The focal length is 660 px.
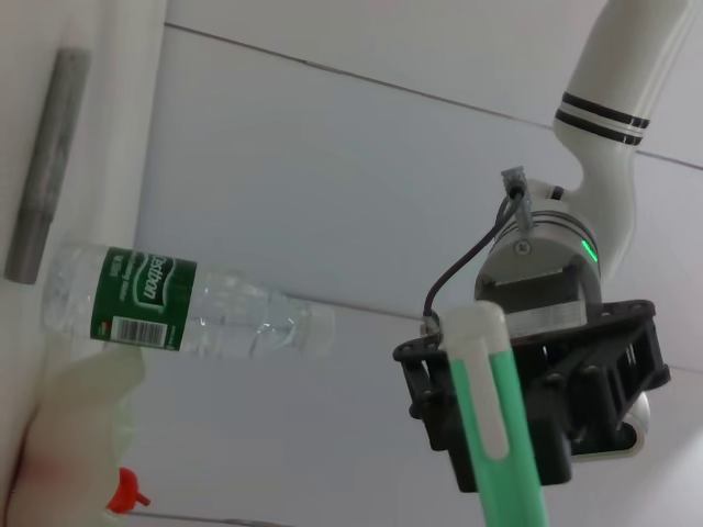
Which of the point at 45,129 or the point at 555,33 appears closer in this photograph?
the point at 45,129

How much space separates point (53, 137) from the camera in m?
0.31

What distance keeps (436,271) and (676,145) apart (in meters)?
0.37

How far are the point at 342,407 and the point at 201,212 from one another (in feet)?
1.08

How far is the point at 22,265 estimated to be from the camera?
0.29 meters

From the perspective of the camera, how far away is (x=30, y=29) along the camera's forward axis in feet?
0.88

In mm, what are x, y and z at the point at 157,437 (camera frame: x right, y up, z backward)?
(-214, -183, -711)

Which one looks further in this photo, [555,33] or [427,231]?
[427,231]

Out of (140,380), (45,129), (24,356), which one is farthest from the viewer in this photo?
(140,380)

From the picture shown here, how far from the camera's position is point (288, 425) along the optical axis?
778 millimetres

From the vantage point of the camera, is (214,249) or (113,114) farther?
(214,249)

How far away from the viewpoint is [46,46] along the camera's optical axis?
0.30m

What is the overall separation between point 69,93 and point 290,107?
1.810 feet

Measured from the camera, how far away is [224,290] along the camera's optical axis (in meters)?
0.42

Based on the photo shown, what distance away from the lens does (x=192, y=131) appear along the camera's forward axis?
2.804 ft

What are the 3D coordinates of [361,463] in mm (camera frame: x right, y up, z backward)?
(3, -227, -760)

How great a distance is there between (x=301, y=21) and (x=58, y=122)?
53.9cm

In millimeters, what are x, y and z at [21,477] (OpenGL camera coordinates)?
(-201, -126, -400)

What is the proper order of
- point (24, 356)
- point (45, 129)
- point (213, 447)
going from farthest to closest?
point (213, 447), point (24, 356), point (45, 129)

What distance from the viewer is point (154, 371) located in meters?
0.79

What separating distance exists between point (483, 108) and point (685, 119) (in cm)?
27.5

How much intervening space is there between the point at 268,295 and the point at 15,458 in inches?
7.00

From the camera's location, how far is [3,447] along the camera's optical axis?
14.57 inches
